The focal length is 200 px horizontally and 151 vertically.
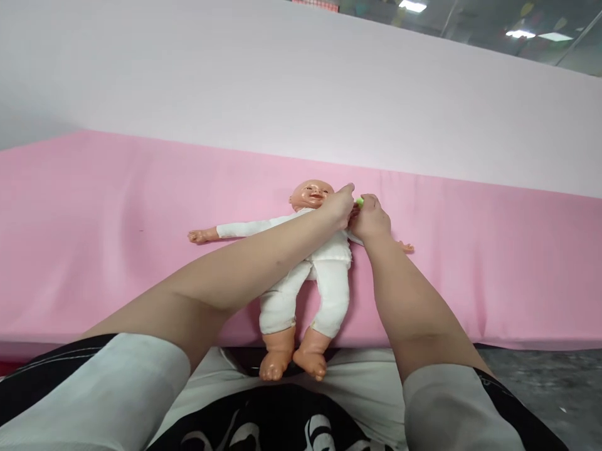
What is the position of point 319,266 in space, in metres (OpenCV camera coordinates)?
(0.034, 0.094, 0.339)

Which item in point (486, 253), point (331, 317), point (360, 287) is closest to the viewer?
point (331, 317)

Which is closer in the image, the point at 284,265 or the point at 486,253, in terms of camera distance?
the point at 284,265

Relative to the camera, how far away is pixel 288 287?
1.047 feet

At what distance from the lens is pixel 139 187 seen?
0.66 m

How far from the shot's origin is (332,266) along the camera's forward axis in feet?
1.11

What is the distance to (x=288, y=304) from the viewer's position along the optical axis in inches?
11.74

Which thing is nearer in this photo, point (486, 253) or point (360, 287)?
point (360, 287)

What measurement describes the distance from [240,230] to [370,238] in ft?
0.94

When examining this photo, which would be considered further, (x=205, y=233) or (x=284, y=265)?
(x=205, y=233)

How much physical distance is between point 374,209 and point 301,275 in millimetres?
243

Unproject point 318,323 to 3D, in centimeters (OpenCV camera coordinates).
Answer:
(2.8, 18.7, 28.5)

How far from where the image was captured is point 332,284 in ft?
1.03

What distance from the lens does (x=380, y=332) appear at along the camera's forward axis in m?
0.30

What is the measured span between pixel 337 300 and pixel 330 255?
102 mm

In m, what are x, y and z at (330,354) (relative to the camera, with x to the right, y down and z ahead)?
(0.084, 0.474, 0.539)

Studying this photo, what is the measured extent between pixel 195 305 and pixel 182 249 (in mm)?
272

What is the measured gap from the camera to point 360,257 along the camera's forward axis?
0.43m

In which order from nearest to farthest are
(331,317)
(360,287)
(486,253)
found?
(331,317) → (360,287) → (486,253)

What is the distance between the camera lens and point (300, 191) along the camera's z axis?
472mm

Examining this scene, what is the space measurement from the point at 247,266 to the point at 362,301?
226mm

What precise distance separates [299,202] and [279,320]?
30.9 centimetres

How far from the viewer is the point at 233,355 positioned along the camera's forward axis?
1.776 feet
